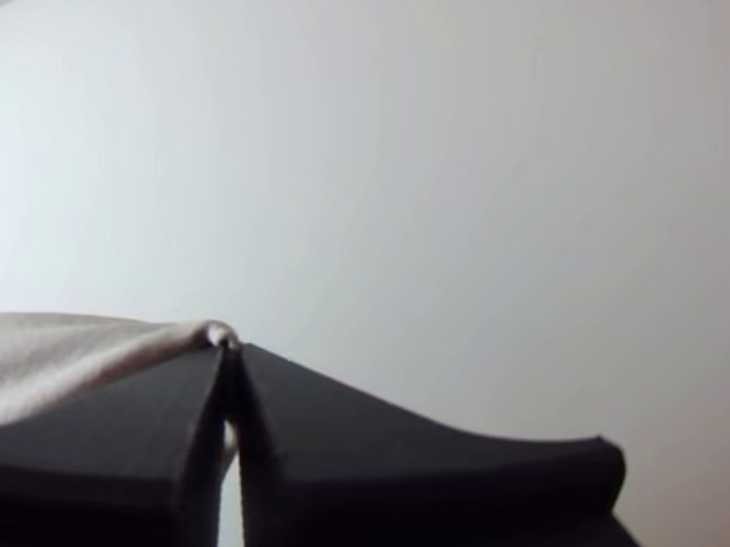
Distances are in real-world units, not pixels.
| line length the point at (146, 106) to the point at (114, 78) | 7.8 centimetres. |
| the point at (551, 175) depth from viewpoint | 60.1 centimetres. |
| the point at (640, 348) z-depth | 60.5 centimetres. |
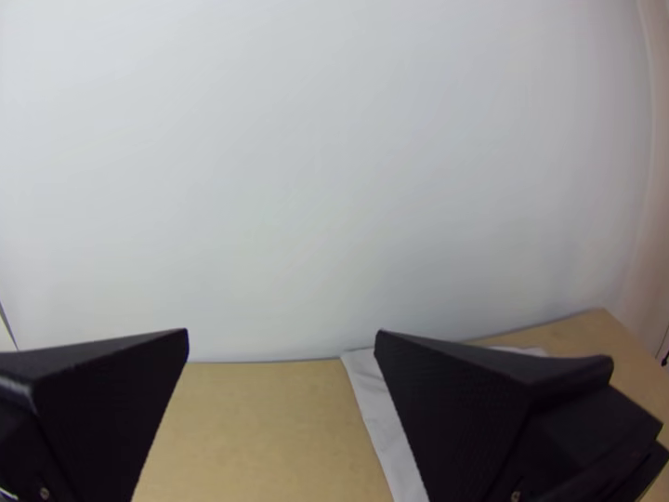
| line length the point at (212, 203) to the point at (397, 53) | 35.0 centimetres. |
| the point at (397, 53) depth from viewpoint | 39.7 centimetres. |
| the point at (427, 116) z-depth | 44.7 centimetres. |
